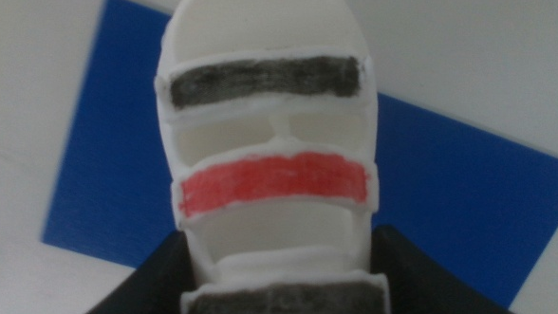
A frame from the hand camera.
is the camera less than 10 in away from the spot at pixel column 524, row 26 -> yes
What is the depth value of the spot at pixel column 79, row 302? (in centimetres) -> 18.6 cm
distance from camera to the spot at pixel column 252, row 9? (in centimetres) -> 9.1 cm
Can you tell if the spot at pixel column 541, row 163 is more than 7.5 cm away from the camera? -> yes
